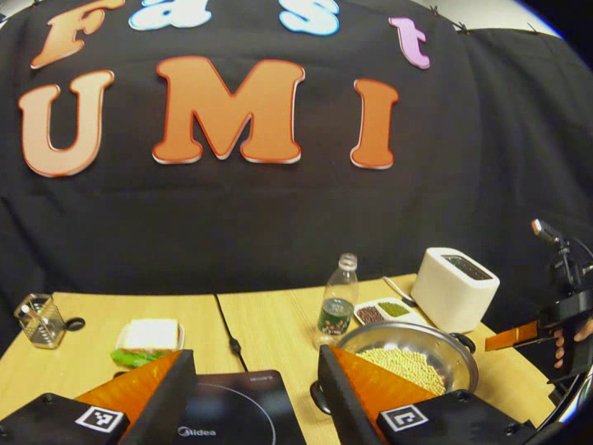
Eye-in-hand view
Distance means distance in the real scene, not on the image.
Input: Can you measure the spot at pixel (x=60, y=91) to the spot at pixel (x=215, y=276)?
Output: Roughly 71.9 centimeters.
Input: What distance is the spot at pixel (x=215, y=276) from the camera at?
Output: Roughly 69.0 centimeters.
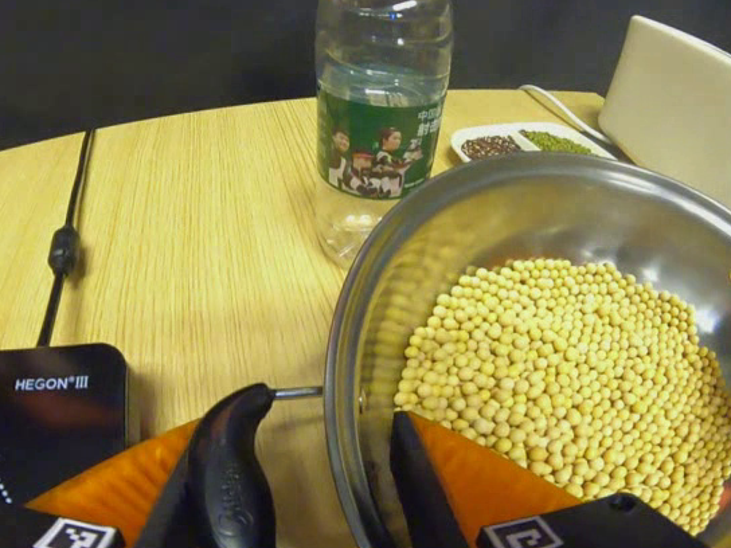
Input: Can you measure the spot at pixel (x=153, y=136) to the spot at pixel (x=10, y=316)?
Output: Roughly 24.1 centimeters.
Input: What distance is the spot at pixel (x=98, y=191) from the camera at?
Output: Roughly 28.4 centimeters.
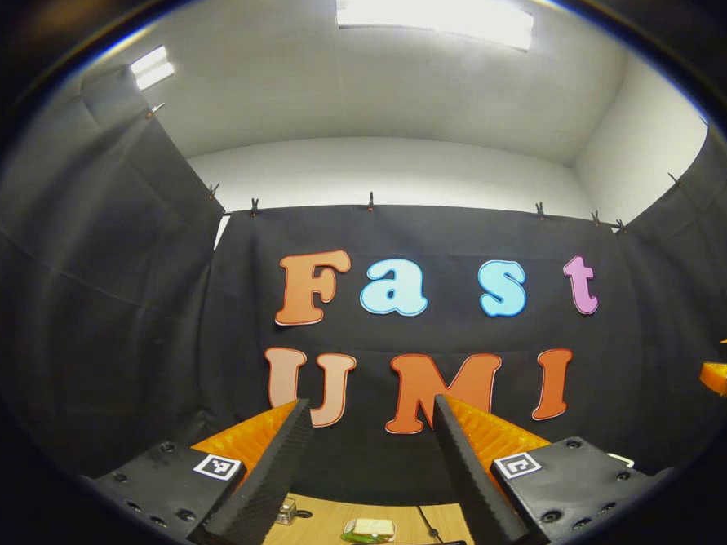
Input: Can you measure the spot at pixel (x=413, y=277) to the spot at pixel (x=366, y=163)?
Output: Roughly 179.5 centimeters.
Input: What distance is the spot at pixel (x=450, y=165) from the camera at?
Output: Roughly 218.7 centimeters.
